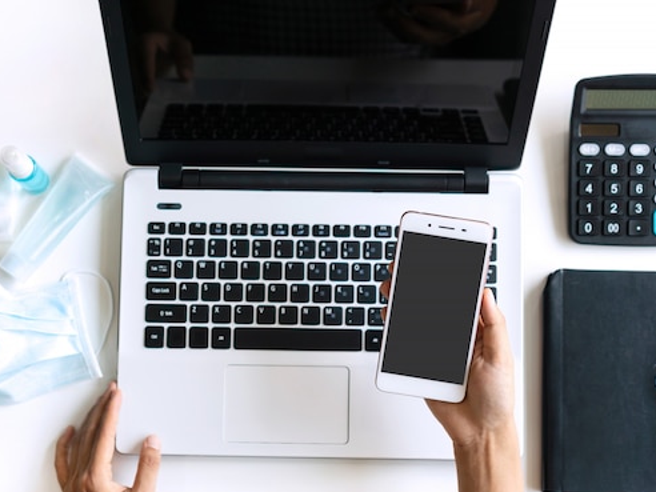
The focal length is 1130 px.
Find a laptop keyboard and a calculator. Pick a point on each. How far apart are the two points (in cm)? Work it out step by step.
Laptop keyboard: pixel (267, 286), depth ≈ 97.9 cm
Calculator: pixel (639, 160), depth ≈ 97.3 cm
Offset across the image ≈ 33.8 cm
Depth offset = 97.9 - 97.3 = 0.6 cm
Distance = √(offset across the image² + depth offset²) = √(33.8² + 0.6²) = 33.8 cm
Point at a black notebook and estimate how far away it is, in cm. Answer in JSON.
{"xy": [623, 384], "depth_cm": 96.4}
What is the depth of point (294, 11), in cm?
86.1
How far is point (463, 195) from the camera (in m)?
0.983
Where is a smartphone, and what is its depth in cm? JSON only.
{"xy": [434, 306], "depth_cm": 92.3}
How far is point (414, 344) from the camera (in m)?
0.924
